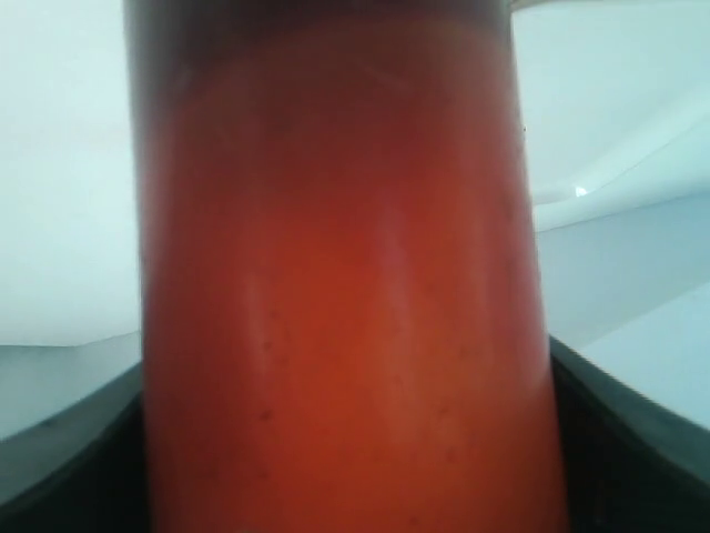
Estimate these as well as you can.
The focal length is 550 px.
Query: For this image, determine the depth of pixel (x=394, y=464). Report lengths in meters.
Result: 0.065 meters
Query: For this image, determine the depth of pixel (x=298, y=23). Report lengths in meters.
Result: 0.073 meters
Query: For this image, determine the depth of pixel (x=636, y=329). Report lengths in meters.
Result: 0.542 meters
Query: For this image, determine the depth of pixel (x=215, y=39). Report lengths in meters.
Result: 0.075 meters
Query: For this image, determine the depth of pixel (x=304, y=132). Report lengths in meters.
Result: 0.072 meters
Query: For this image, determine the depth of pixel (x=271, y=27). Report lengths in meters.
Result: 0.073 meters
